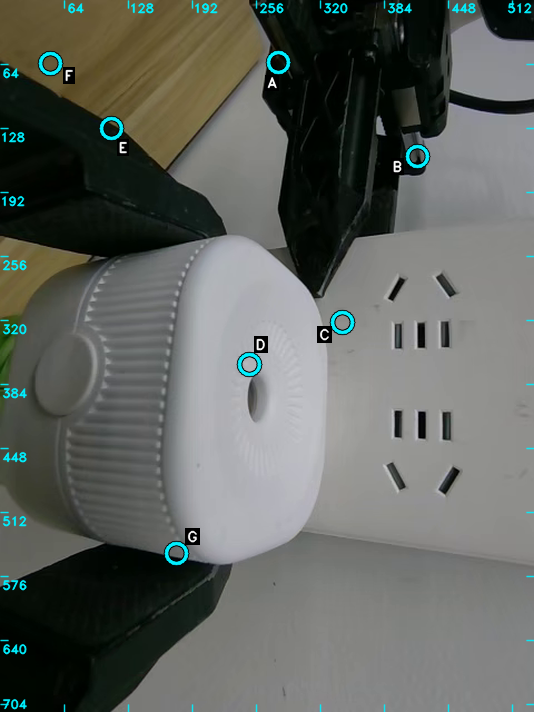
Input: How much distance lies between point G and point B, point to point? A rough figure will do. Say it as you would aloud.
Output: Seventeen centimetres.
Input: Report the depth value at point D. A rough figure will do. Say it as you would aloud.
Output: Eight centimetres.
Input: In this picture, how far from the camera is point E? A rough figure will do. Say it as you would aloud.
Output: Six centimetres.
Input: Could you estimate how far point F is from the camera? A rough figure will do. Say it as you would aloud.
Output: Thirty centimetres.
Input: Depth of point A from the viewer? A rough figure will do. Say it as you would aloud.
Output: Thirteen centimetres.
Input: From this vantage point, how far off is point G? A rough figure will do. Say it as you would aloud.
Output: Seven centimetres.
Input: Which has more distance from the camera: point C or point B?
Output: Point B.
